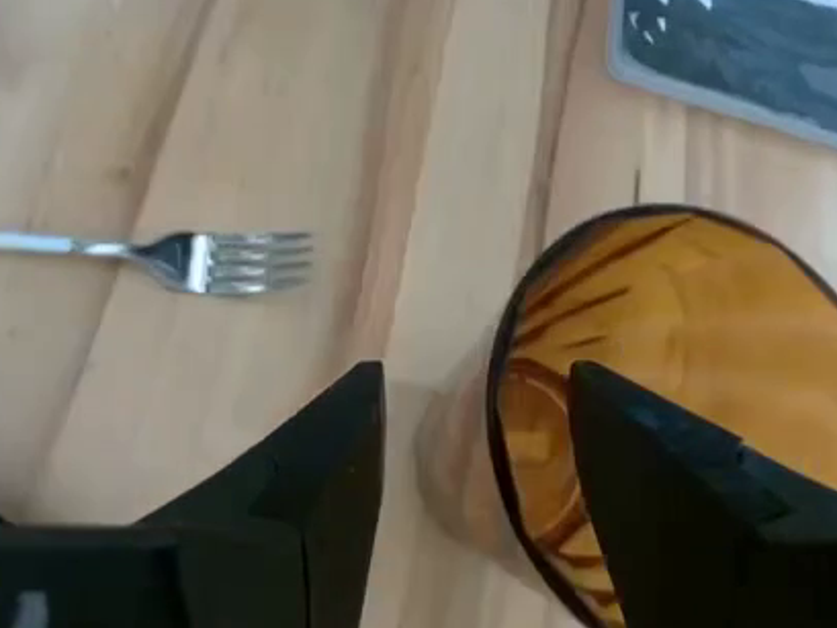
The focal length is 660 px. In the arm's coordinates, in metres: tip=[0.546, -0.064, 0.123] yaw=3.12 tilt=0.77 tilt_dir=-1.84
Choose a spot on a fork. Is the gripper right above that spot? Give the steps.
Fork: at (211, 264)
Spot straight below the gripper: (368, 460)
Offset right in the picture ≈ -0.057 m
Offset up in the picture ≈ 0.063 m
Picture right, in the arm's axes = (cos(yaw), sin(yaw)) = (cos(3.12), sin(3.12)) = (-1.000, 0.022)
Picture up, in the arm's axes = (-sin(yaw), cos(yaw)) = (-0.022, -1.000)
Move = offset right × picture right + offset up × picture up = -0.057 × (-1.000, 0.022) + 0.063 × (-0.022, -1.000) = (0.056, -0.064) m
New position = tip + move = (0.546, -0.064) + (0.056, -0.064) = (0.602, -0.128) m
Distance to move = √(0.056² + (-0.064)²) = 0.085 m
Lined up (within 0.02 m)? 0.085 ≥ 0.02, so no
